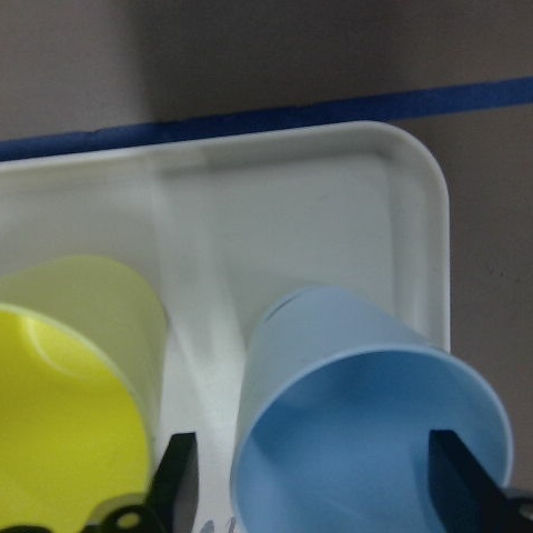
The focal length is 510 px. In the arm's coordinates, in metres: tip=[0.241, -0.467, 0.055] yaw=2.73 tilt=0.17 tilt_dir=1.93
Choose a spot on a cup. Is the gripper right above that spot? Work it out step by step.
Cup: pixel (347, 391)
Where the gripper would land: (284, 369)
Error right in the picture ≈ 0.025 m
Error up in the picture ≈ -0.008 m
Picture right, in the arm's axes = (cos(yaw), sin(yaw)) = (cos(2.73), sin(2.73)) = (-0.916, 0.400)
Picture up, in the arm's axes = (-sin(yaw), cos(yaw)) = (-0.400, -0.916)
Move = error right · picture right + error up · picture up = 0.025 · (-0.916, 0.400) + (-0.008) · (-0.400, -0.916) = (-0.020, 0.017) m
New position = tip + move = (0.241, -0.467) + (-0.020, 0.017) = (0.221, -0.450) m
Length of the move = √((-0.020)² + 0.017²) = 0.026 m
Lined up (within 0.02 m)? 0.026 ≥ 0.02, so no
